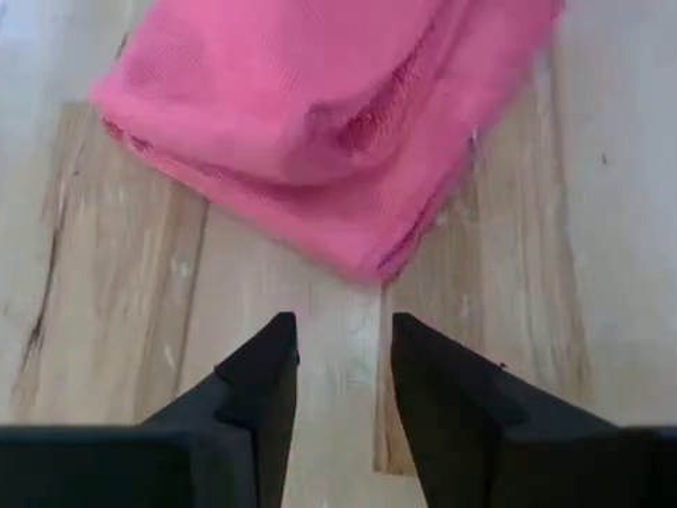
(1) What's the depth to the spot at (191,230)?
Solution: 7.3 inches
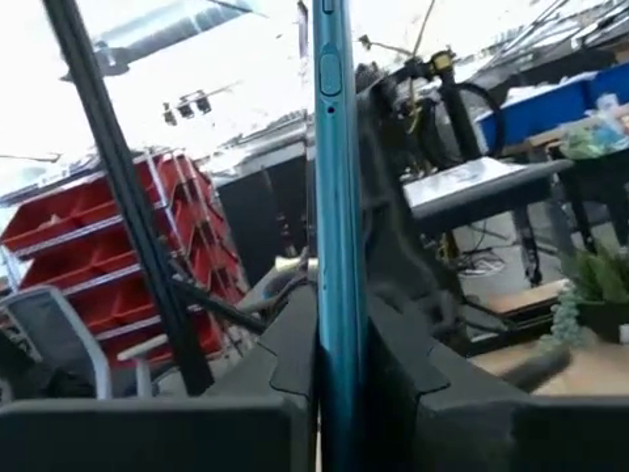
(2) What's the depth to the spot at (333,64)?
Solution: 3.4 inches
